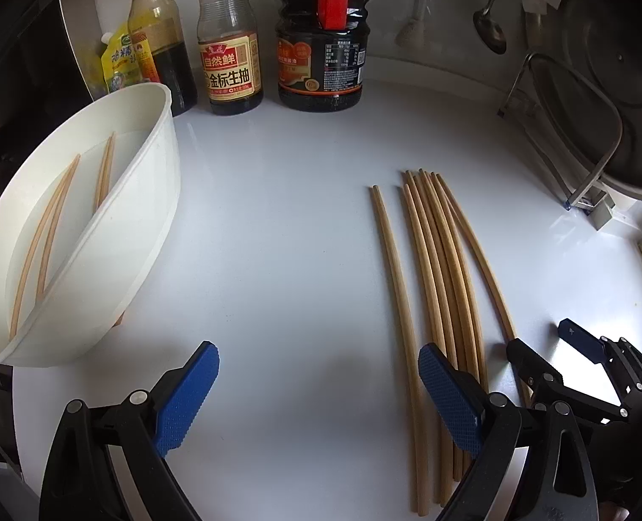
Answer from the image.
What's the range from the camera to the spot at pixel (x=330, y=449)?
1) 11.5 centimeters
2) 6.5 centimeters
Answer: 1
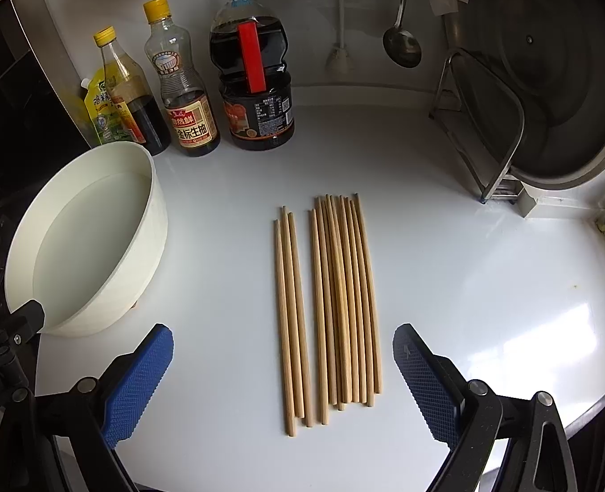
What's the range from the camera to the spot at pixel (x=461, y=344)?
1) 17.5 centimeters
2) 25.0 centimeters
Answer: 2
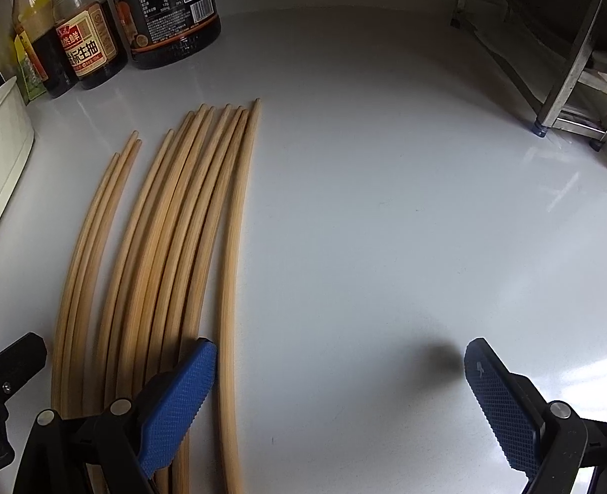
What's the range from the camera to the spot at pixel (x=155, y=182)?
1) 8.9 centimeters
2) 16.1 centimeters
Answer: 2
